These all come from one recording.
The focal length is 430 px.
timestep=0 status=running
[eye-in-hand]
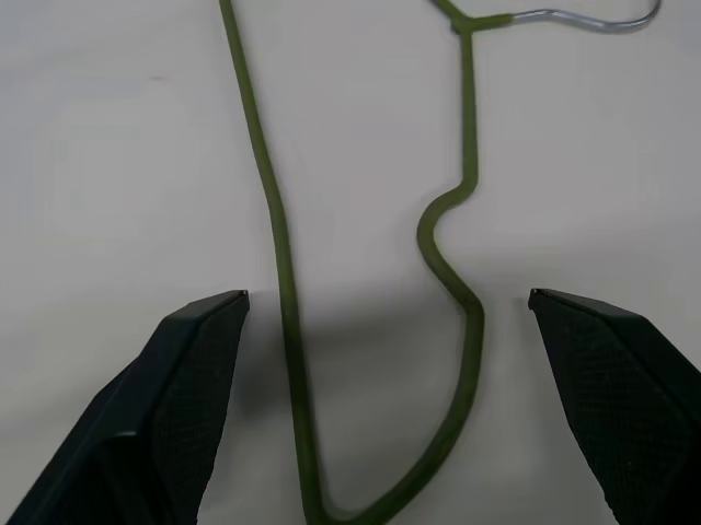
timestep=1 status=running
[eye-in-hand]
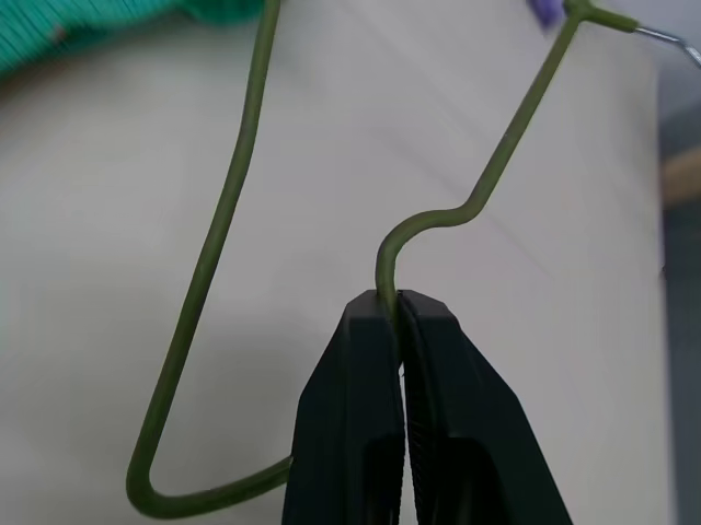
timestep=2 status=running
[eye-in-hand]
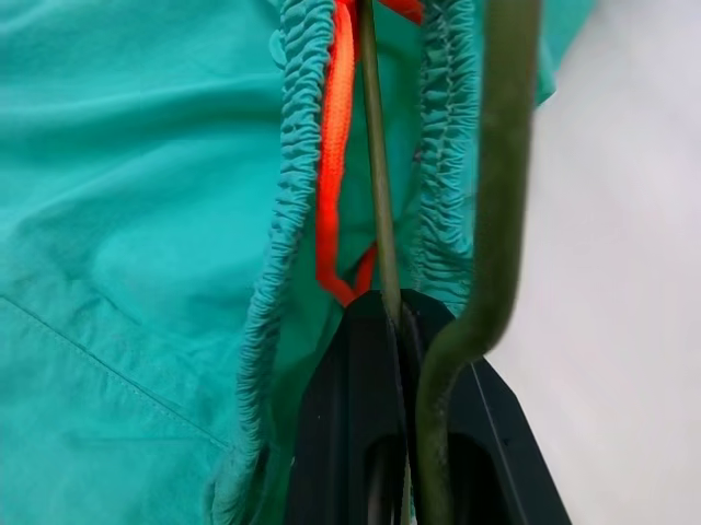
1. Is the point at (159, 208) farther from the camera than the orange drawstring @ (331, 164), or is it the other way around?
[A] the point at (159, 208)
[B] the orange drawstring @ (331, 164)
[A] the point at (159, 208)
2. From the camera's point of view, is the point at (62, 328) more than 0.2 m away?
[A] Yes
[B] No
[B] No
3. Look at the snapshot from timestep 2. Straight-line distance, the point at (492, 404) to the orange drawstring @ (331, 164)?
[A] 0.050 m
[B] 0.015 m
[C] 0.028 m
[A] 0.050 m
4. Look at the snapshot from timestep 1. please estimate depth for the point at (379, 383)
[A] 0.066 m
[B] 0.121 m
[A] 0.066 m
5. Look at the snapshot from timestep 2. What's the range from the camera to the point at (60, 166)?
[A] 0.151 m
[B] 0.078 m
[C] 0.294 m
[A] 0.151 m
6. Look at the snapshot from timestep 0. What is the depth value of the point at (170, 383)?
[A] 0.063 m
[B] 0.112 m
[A] 0.063 m
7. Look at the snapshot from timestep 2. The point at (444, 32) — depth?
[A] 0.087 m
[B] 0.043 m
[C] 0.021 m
[A] 0.087 m
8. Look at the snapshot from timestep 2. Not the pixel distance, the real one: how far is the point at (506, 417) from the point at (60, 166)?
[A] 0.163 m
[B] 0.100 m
[A] 0.163 m
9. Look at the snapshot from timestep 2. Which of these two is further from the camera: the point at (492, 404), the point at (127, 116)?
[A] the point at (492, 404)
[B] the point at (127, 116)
[B] the point at (127, 116)
